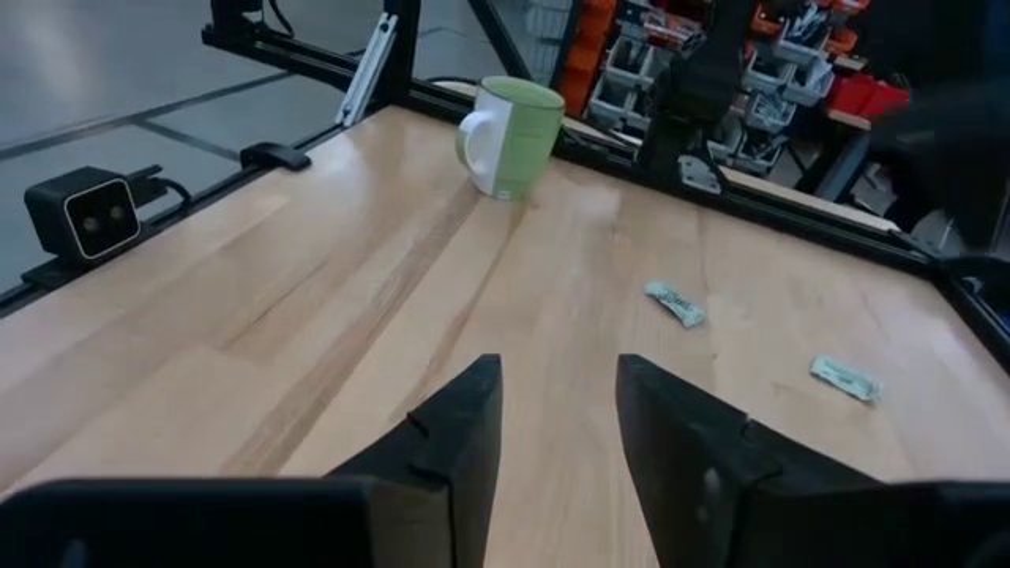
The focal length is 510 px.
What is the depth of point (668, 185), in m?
0.644
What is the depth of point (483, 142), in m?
0.480
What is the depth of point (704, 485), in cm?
6.8
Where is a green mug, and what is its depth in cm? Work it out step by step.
Location: (507, 134)
Edge pixels: (486, 192), (525, 81)
Apparent size = sqrt((525 - 486)**2 + (192 - 81)**2) = 118 px
Real size ~ 11.5 cm
Depth = focal length * real size / apparent size = 510 * 11.5 / 118 = 49.7 cm
